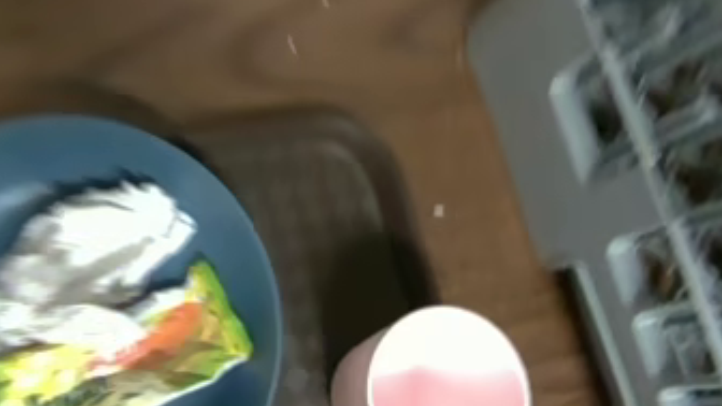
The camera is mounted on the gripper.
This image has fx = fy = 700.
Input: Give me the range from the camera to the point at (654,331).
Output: 386 millimetres.
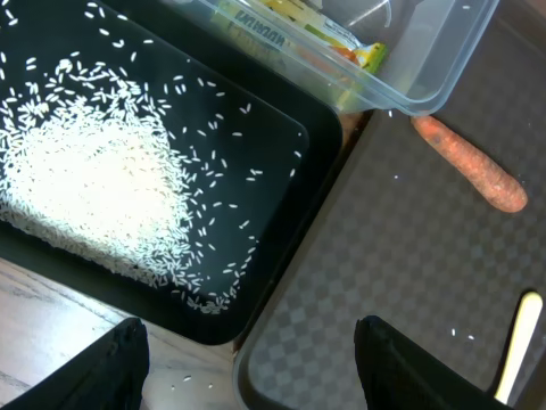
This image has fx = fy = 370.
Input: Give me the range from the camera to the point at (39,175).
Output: 247 millimetres.
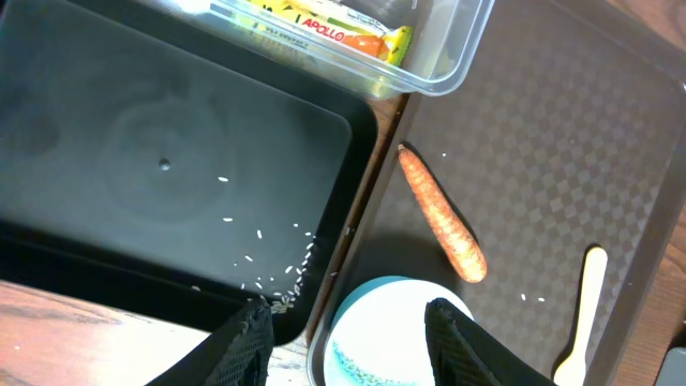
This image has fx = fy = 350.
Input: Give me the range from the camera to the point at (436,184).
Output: 298 millimetres.
